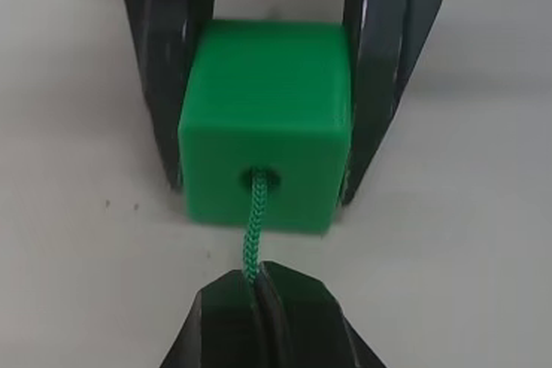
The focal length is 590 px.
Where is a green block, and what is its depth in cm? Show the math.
Pixel: (266, 106)
Edges: (181, 123), (349, 128)
Size in pixels = sqrt((349 - 181)^2 + (128 - 123)^2) = 168 px
Real size: about 2.7 cm
Distance from the camera = focal length * real size / size in pixels = 590 * 2.7 / 168 = 9.5 cm
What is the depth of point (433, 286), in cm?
10.8
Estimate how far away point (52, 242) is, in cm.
11.5
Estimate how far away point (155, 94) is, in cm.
10.7
